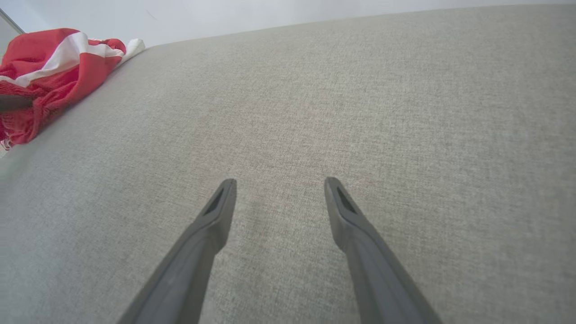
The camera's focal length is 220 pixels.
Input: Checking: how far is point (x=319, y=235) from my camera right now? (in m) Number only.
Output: 0.114
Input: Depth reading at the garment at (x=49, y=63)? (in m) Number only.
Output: 0.305
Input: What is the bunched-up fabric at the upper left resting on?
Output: the grey surface
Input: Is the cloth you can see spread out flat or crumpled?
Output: It is crumpled in a heap.
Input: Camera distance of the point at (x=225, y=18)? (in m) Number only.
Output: 0.504
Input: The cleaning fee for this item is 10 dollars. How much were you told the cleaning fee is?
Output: The cleaning fee is 10 dollars.
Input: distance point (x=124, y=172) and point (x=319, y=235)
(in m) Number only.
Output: 0.175
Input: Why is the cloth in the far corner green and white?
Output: It isn't green and white; it is red and white.
